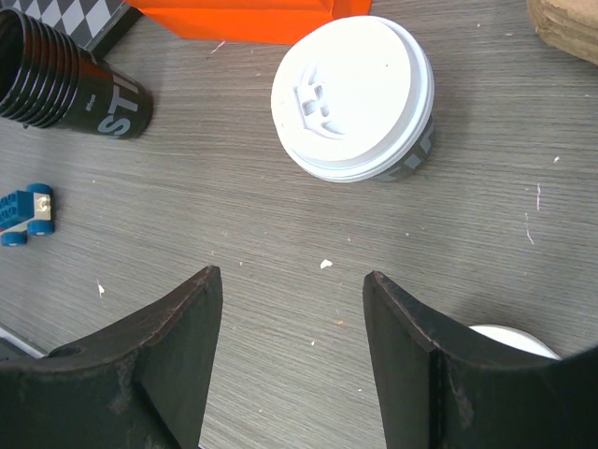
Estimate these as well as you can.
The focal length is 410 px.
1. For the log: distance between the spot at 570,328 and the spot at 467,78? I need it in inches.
~7 inches
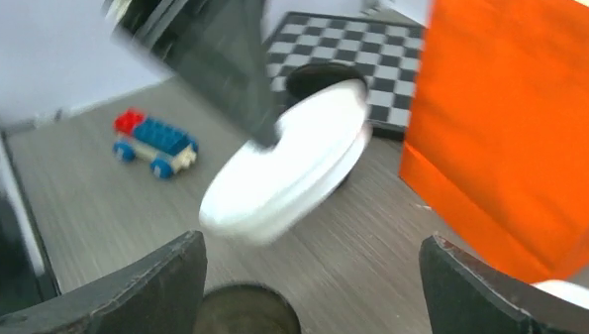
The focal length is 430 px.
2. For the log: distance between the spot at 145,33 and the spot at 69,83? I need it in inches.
~21 inches
